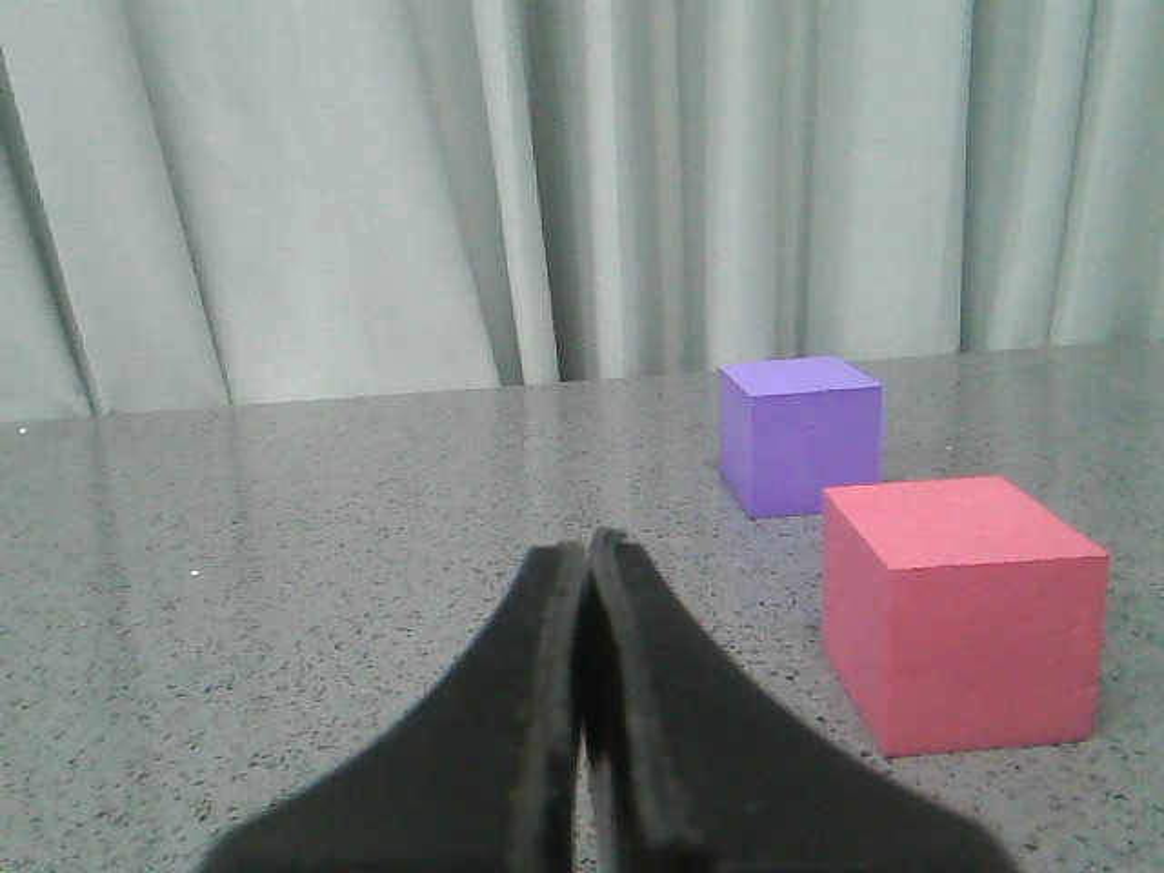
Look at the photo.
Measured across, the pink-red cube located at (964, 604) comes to 86 mm.
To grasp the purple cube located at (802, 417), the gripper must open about 78 mm.
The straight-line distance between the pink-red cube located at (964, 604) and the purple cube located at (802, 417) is 168 mm.
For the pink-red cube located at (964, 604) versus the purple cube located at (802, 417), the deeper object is the purple cube.
